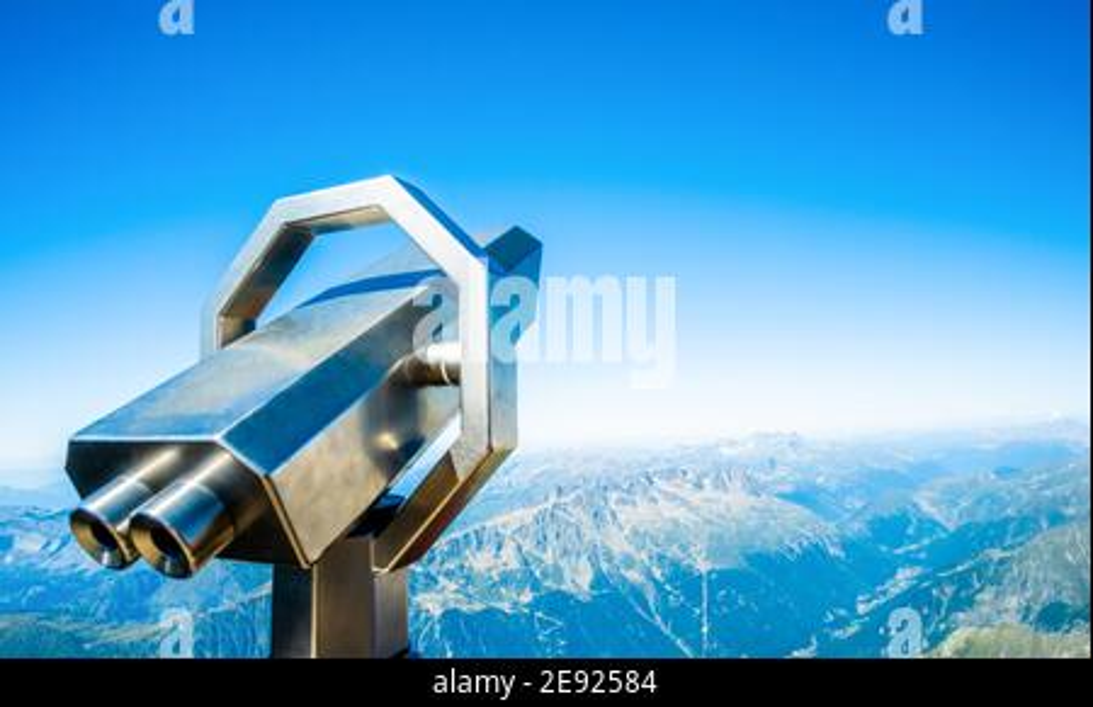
What is the real-world size of the binocular lens housing at pixel (166, 513) at its longest?
(A) 0.036 m
(B) 0.066 m
(C) 0.121 m
(D) 0.223 m
(C)
Tell me the distance from the viewpoint to the binocular lens housing at pixel (166, 513).
(A) 0.980 m
(B) 0.695 m
(C) 0.494 m
(D) 0.351 m
(C)
